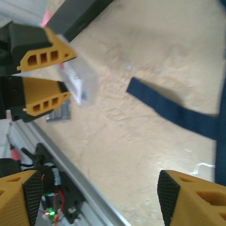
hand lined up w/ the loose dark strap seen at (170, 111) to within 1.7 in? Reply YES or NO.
NO
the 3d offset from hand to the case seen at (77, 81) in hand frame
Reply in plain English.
0.9 in to the left, 0.6 in up and 4.4 in forward to reach the case seen at (77, 81).
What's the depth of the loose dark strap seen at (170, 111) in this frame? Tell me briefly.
Roughly 8.9 in.
